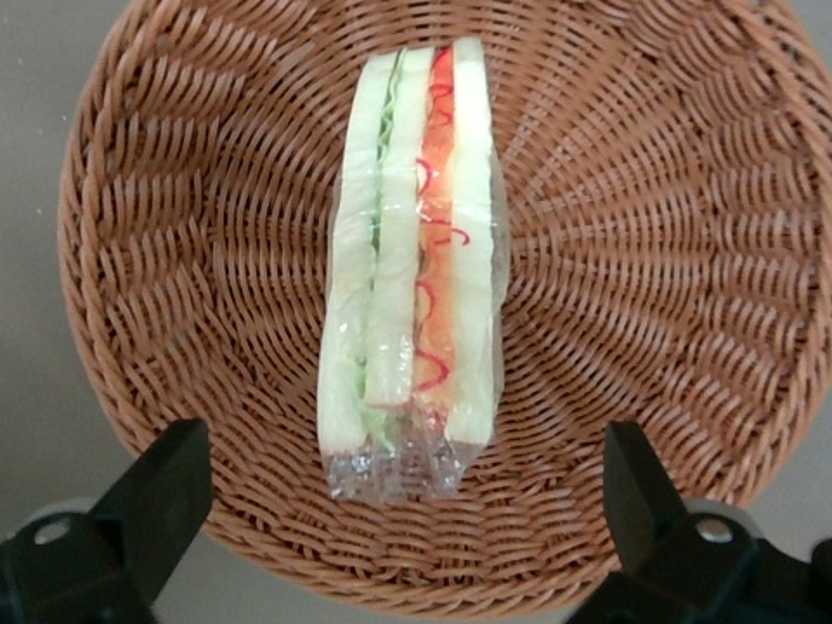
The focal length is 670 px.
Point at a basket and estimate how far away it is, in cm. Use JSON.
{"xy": [675, 139], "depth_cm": 27.7}
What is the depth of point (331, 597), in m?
0.270
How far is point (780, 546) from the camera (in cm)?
32.7
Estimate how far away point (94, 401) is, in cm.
31.3
